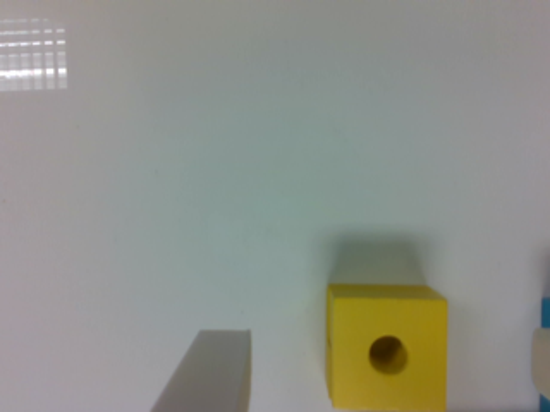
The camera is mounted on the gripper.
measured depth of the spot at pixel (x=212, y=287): 258 mm
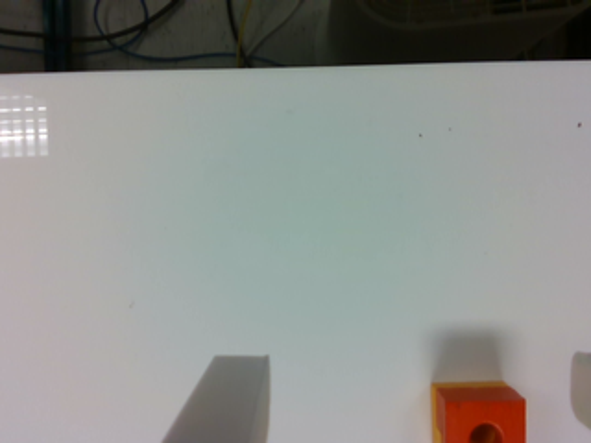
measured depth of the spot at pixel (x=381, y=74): 305 mm
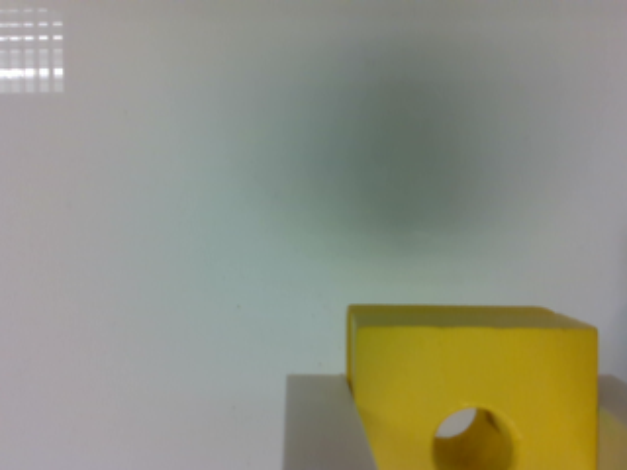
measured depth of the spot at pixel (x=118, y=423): 221 mm
